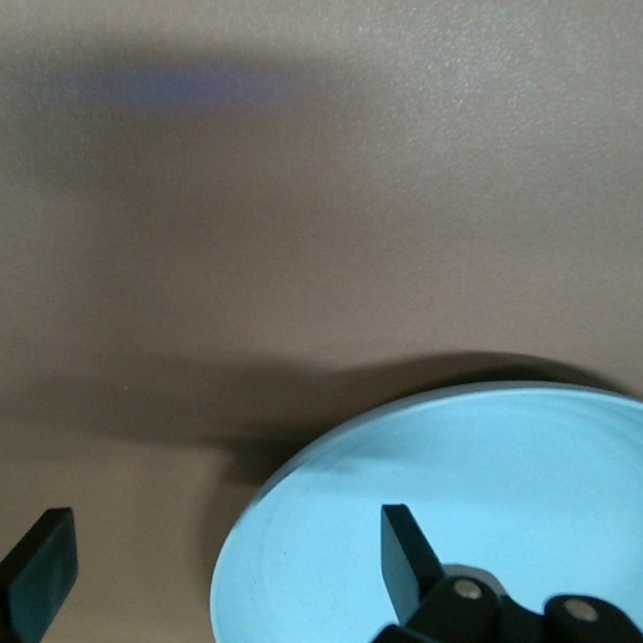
Distance of the blue plate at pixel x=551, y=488 from the gripper fingertips (mm)? about 115mm
